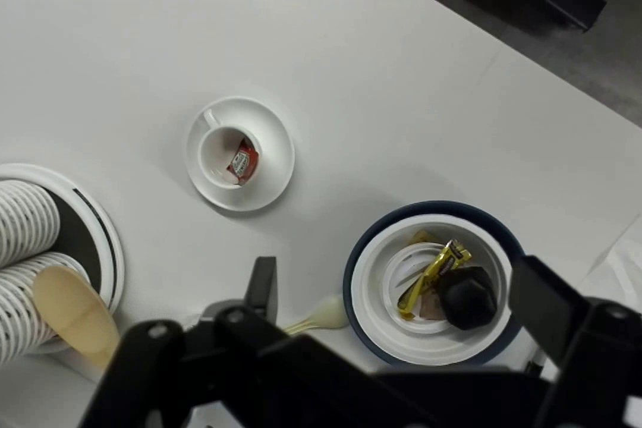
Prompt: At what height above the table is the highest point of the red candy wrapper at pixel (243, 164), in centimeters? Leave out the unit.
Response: 6.2

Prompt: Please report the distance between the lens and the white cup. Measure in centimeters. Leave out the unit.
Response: 43.7

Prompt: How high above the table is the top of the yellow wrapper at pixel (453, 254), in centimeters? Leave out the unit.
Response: 5.1

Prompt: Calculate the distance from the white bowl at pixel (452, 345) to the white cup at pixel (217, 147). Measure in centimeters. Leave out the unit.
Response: 31.2

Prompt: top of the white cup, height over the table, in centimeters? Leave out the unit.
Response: 5.4

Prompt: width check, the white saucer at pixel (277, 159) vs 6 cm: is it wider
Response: Yep.

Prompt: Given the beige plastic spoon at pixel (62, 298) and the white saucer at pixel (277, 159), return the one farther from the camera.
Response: white saucer

